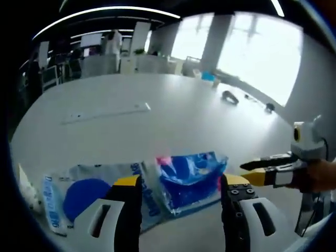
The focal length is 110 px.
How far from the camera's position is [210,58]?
7.600 ft

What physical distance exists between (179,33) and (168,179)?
445.0 cm

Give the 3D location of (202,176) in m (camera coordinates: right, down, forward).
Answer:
(0.040, 0.080, 0.169)

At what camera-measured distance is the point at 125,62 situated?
213.9 cm

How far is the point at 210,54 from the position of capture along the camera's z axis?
228.2cm

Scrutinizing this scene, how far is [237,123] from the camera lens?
0.414 m

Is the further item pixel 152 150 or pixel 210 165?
pixel 152 150

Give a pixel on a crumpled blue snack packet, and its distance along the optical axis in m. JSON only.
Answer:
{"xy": [188, 175], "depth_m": 0.174}

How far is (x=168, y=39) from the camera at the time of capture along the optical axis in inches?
131.95

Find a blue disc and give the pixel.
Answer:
[81, 193]

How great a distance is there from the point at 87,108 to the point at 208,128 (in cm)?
40.1

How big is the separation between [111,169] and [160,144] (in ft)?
0.385

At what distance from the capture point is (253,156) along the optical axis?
0.872 ft

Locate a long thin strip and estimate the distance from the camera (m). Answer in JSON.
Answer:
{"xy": [105, 111], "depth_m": 0.284}

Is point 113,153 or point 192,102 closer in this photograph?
point 113,153

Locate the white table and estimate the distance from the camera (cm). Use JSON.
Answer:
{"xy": [173, 121], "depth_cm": 32.3}

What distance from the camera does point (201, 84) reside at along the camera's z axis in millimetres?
858

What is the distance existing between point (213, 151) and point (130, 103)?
299 millimetres

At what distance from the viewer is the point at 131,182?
0.087 metres

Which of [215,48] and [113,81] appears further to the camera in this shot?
[215,48]

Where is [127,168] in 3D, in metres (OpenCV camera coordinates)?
(-0.082, 0.064, 0.161)
